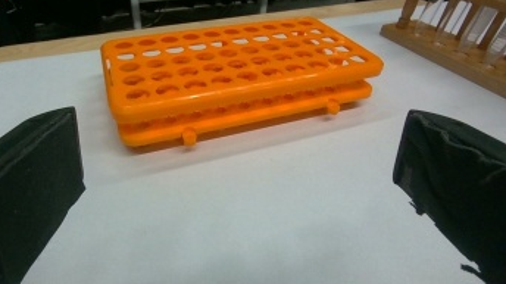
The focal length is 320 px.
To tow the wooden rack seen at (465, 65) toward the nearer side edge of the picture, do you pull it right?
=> yes
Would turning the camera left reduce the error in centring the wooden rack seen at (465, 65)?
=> no
